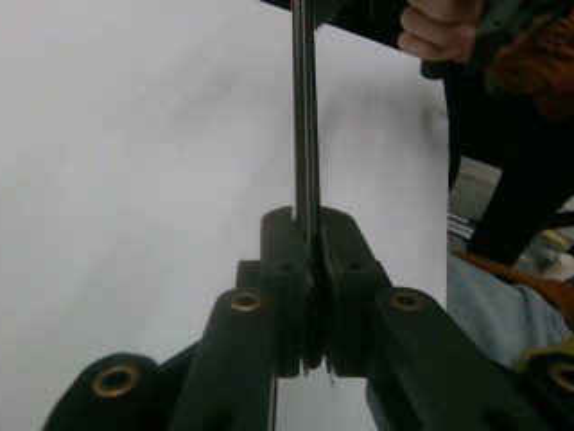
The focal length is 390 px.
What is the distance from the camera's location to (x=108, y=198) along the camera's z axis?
8.95 inches

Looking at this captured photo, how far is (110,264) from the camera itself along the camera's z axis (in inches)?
7.80

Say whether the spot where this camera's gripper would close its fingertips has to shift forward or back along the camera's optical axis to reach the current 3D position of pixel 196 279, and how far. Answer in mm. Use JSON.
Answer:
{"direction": "forward", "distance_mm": 93}

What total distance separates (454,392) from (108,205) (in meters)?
0.216

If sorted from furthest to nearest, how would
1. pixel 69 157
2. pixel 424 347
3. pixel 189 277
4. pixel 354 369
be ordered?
pixel 69 157
pixel 189 277
pixel 354 369
pixel 424 347

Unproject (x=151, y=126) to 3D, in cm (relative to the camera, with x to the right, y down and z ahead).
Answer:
(-10.0, -6.6, 28.3)

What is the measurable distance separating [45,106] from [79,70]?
0.057m

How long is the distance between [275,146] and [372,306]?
0.809 feet

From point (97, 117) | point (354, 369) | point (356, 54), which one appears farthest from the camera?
point (356, 54)

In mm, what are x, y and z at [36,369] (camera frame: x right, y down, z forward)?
(-105, 64, 157)

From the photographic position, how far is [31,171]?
0.225 m

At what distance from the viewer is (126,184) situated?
23.8 cm

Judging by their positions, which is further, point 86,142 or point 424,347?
point 86,142

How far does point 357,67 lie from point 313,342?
0.416 metres

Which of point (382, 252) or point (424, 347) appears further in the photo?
point (382, 252)

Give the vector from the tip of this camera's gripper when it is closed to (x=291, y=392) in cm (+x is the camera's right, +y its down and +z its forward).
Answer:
(-0.2, 7.4, 6.5)

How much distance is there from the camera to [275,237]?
95 mm

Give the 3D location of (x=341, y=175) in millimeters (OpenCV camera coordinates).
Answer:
(42, -31, 304)

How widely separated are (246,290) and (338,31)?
0.502 metres

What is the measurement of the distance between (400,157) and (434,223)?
76 mm

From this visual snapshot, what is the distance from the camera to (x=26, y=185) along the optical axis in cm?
21.7

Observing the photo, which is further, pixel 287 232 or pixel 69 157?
pixel 69 157

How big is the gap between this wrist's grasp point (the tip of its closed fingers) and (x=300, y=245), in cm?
2.2

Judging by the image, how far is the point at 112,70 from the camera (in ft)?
1.044

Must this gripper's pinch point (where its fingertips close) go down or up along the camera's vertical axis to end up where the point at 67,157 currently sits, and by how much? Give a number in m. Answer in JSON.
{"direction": "up", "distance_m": 0.044}

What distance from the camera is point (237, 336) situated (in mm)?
62

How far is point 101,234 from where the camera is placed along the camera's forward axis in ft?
0.685
